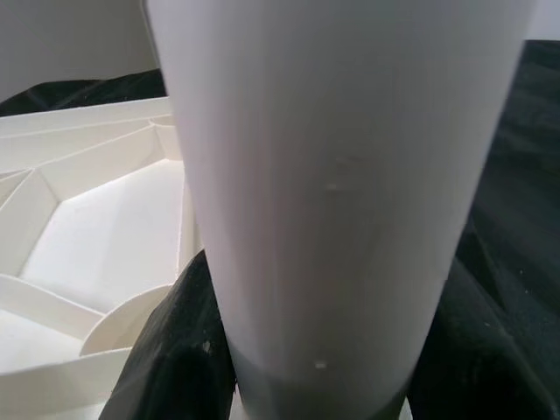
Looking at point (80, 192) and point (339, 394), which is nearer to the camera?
point (339, 394)

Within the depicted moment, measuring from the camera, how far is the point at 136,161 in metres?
0.266

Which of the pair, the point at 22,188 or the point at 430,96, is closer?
the point at 430,96

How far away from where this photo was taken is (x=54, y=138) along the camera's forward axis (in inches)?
9.83

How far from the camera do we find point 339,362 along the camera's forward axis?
0.177 ft

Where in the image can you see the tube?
(341, 175)

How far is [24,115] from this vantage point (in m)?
0.267

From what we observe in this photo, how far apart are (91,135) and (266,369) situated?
9.86 inches

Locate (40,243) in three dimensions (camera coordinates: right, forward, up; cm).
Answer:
(-14.3, 21.1, -2.2)

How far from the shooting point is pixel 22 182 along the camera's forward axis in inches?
8.99

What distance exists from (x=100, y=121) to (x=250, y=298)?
25.9cm

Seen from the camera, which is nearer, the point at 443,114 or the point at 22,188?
the point at 443,114

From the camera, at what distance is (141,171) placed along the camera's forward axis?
0.268 meters

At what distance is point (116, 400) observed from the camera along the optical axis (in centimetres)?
5.6

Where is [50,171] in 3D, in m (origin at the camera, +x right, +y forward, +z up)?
(-0.158, 0.244, 0.024)

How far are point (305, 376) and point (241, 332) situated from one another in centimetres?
1.2

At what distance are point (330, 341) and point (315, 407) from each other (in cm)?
1.5

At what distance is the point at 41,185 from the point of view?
0.238 meters
